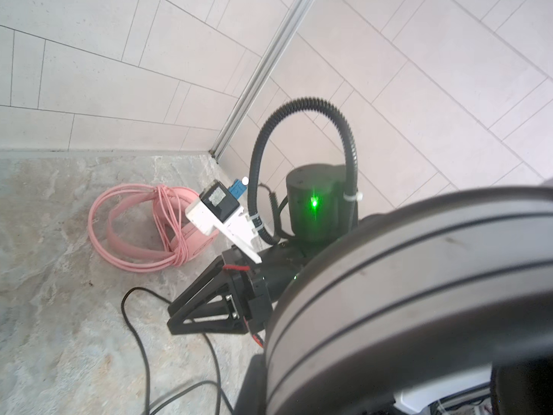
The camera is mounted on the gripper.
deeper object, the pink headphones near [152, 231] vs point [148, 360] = the pink headphones near [152, 231]
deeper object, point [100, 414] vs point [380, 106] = point [380, 106]
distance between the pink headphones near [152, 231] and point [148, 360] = 246 mm
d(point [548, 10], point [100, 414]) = 985 mm
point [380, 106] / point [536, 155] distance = 340 mm
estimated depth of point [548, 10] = 531 mm
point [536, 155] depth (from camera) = 569 mm
